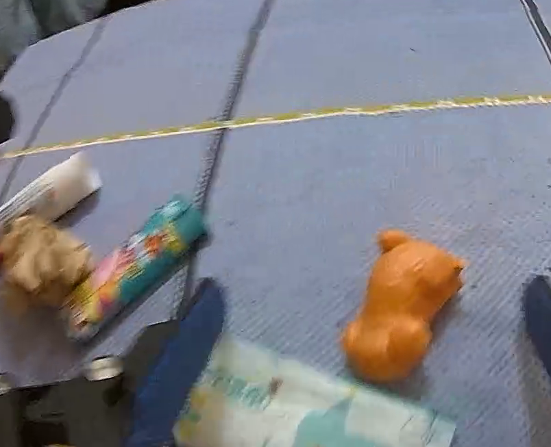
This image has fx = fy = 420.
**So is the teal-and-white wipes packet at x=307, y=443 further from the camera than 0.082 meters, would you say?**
Yep.

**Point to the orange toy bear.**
x=403, y=307

